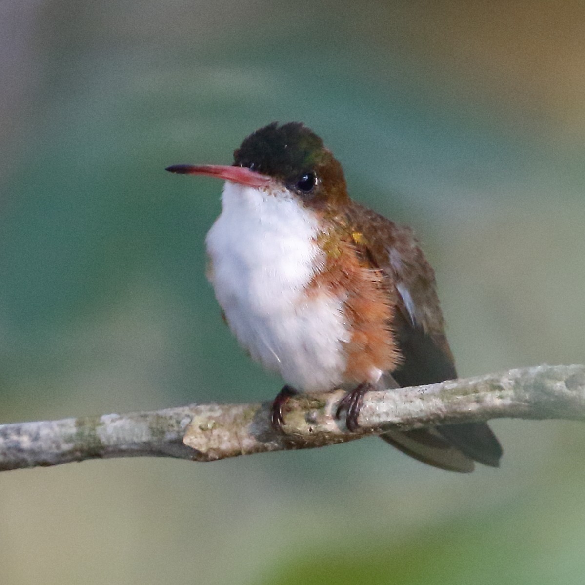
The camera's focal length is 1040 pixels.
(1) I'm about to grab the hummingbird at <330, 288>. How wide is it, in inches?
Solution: 1.4in
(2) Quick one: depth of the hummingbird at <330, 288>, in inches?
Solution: 7.2in
